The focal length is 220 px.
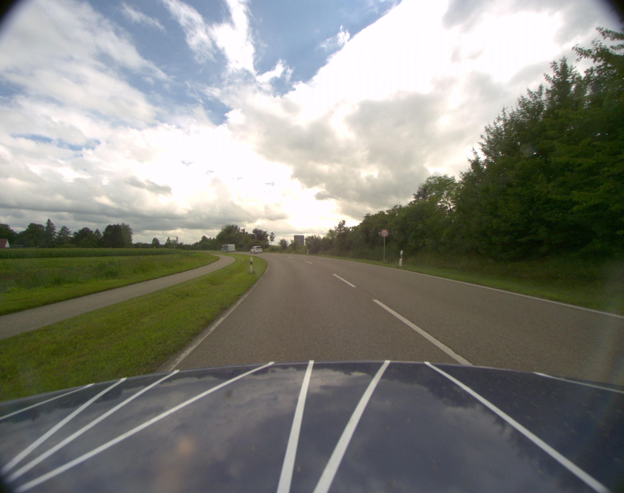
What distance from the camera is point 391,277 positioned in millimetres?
10685

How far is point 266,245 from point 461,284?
6913 cm

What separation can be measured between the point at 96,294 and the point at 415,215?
2003 cm

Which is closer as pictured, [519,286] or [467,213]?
[519,286]

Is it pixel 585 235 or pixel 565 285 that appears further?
pixel 585 235

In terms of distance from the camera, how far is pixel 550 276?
8583 mm

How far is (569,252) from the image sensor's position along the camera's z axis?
965 centimetres

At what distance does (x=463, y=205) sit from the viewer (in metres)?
13.3

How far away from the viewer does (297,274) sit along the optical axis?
43.4ft

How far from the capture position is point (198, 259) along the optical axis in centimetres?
2924

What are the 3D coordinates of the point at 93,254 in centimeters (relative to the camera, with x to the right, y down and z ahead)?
(-6022, 220, 6185)

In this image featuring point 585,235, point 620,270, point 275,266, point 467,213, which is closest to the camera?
point 620,270

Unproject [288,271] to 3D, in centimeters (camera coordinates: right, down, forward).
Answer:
(-159, 171, 1522)

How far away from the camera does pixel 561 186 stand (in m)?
8.37

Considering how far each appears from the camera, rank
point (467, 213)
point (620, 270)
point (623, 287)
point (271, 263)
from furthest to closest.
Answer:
1. point (271, 263)
2. point (467, 213)
3. point (620, 270)
4. point (623, 287)

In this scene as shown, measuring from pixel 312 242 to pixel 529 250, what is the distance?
34805mm

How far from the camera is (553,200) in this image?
24.8 feet

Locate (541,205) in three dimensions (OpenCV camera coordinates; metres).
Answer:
(8.69, -1.54, 8.51)

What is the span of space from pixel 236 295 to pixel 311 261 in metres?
15.8

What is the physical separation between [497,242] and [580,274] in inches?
112

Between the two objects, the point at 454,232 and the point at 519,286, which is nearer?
the point at 519,286

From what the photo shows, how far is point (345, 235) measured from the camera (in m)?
33.4

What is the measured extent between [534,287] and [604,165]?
4.21 meters
